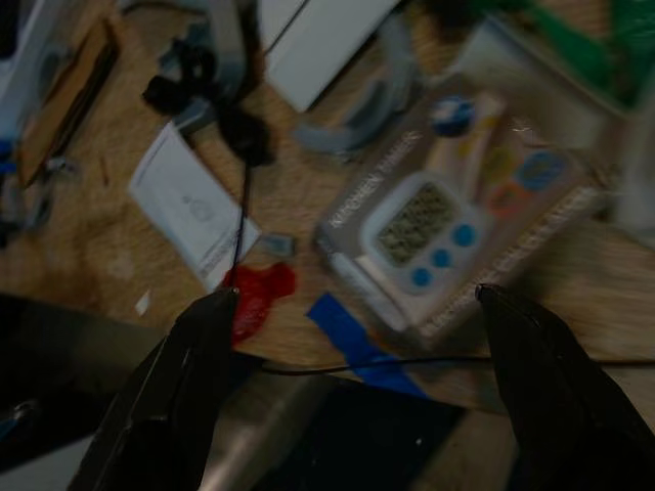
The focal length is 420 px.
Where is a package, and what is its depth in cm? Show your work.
Pixel: (465, 189)
Opposite edges: (359, 292), (534, 126)
Apparent size = sqrt((534 - 359)^2 + (292 - 126)^2) = 241 px
True size: about 7.8 cm
Distance from the camera = focal length * true size / apparent size = 420 * 7.8 / 241 = 13.6 cm
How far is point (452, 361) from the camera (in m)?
0.15
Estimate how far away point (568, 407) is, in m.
0.07
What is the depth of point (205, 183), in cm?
21.4
